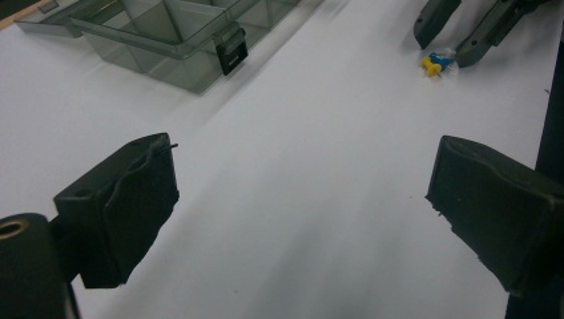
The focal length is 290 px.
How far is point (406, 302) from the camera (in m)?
0.118
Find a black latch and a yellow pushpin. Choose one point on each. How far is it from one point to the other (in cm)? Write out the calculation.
Black latch: pixel (229, 43), depth ~ 20.2 cm
Yellow pushpin: pixel (434, 68), depth ~ 19.5 cm
Difference in the image plane ~ 14.2 cm
Depth difference = 20.2 - 19.5 = 0.7 cm
Straight-line distance = sqrt(difference in the image plane**2 + depth difference**2) = sqrt(14.2**2 + 0.7**2) = 14.2 cm
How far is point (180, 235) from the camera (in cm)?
14.8
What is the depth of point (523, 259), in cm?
6.4
